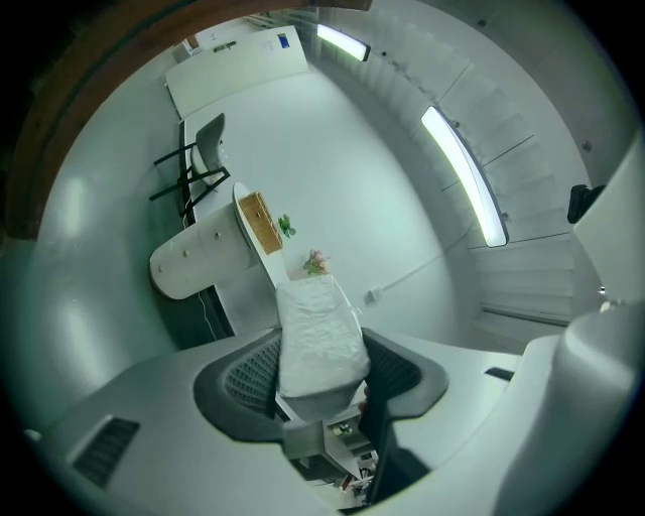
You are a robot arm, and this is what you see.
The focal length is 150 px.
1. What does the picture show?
A fisheye view from a gripper shows a pale room with white furniture, a chair, a door and bright ceiling lights.
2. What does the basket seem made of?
Woven wicker or a similar material
3. Pick the farther one: the spot at pixel (320, 338) or the basket at pixel (260, 223).
The basket.
4. Checking: how far is the surface at (326, 259) from my camera right now? A rough figure will do.
127 cm.
5. Looking at this photo, what's the depth of the surface at (444, 275)? A rough figure will do.
132 cm.
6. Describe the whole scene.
A wide fisheye view shows a pale room tilted on its side, with a door, a chair and long bright ceiling lights. A white cabinet with drawers holds a tan basket, with some greenery and pink flowers nearby. In the foreground, a light-coloured gripper with dark parts is in front of a whitish, wrinkled object.
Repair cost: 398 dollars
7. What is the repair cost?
The repair cost is 398 dollars.
8. i need the depth for the surface at (198, 266)
A rough figure will do.
69 cm.
